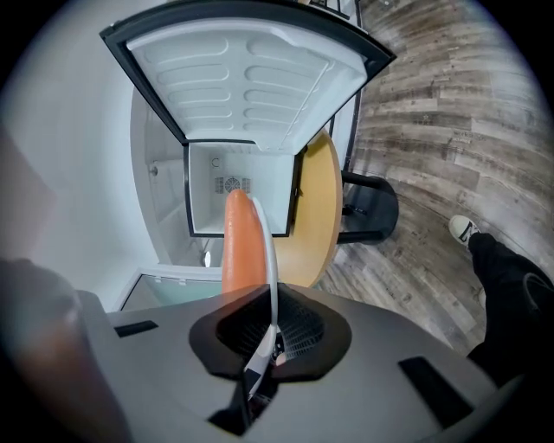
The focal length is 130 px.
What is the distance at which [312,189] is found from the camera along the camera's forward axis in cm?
45.7

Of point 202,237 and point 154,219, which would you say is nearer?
point 202,237

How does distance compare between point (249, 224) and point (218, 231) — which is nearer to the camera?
point (249, 224)

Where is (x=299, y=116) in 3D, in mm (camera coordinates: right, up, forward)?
(60, 270, 285)

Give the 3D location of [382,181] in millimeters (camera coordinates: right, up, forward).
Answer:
(818, 302, 833)

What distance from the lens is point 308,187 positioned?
1.615 feet

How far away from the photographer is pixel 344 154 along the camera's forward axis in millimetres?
1164

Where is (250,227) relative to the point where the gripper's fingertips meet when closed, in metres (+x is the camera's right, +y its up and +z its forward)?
(-0.017, 0.046, 0.010)

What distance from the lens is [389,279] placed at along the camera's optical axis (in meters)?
0.733

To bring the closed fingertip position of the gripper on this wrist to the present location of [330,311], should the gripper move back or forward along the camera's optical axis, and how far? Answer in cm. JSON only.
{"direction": "back", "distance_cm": 4.0}

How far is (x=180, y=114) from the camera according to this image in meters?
0.243

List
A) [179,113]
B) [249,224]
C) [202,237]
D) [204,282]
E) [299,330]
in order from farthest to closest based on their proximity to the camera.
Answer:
1. [204,282]
2. [202,237]
3. [179,113]
4. [249,224]
5. [299,330]

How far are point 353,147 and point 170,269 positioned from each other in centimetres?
243.8

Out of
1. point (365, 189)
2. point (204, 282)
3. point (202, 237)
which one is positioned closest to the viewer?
point (202, 237)

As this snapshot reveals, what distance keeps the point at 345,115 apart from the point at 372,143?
47.2 cm

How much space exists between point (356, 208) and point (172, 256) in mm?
2352

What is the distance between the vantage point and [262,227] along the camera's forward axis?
119 millimetres

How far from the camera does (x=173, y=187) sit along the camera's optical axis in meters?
1.506

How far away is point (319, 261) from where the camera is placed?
0.402 m

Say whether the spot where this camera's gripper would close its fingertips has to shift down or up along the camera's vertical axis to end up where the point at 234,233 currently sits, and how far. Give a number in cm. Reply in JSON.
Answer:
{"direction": "up", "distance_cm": 4.1}

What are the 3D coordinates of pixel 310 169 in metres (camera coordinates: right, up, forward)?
(0.128, 0.195, 0.473)

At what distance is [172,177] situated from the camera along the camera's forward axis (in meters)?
1.464

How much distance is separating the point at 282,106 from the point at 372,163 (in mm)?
1039

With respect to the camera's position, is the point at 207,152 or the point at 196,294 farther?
the point at 196,294

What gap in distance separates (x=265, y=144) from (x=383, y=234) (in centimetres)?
101.7

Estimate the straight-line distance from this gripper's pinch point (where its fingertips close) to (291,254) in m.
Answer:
0.583

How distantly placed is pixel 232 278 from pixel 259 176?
0.662m
